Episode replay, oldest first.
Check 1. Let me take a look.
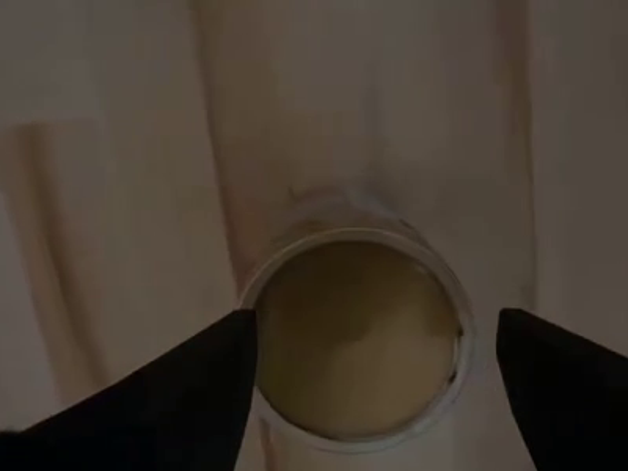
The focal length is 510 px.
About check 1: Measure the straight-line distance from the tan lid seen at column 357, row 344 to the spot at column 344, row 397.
Roughly 0.014 m

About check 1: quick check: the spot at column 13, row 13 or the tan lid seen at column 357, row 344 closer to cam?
The tan lid seen at column 357, row 344

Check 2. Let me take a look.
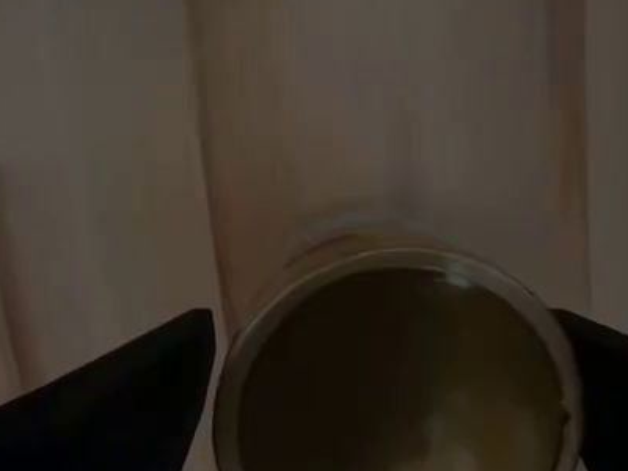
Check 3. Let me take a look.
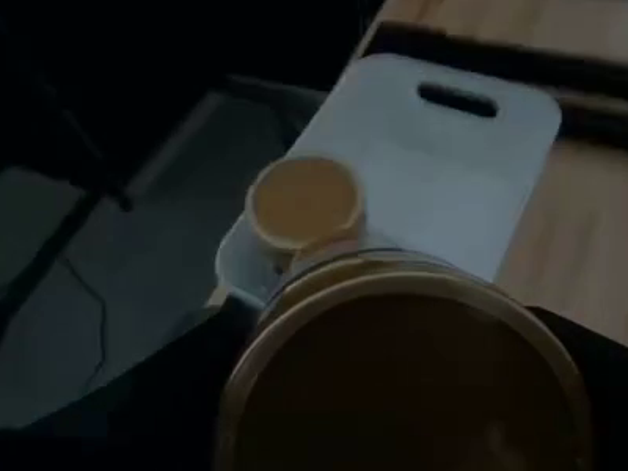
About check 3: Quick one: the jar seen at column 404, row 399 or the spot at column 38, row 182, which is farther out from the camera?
The spot at column 38, row 182

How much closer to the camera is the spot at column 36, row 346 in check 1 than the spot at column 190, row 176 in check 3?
1.410 m

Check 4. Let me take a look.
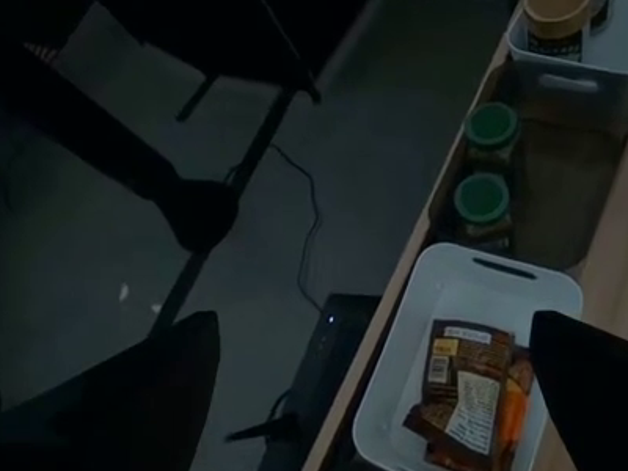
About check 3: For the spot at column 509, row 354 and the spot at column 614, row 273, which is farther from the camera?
The spot at column 614, row 273

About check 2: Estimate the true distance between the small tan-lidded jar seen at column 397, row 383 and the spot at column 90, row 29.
Roughly 0.161 m

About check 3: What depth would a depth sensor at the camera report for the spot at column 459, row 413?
Roughly 0.078 m

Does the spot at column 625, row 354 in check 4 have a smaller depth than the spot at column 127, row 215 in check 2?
Yes

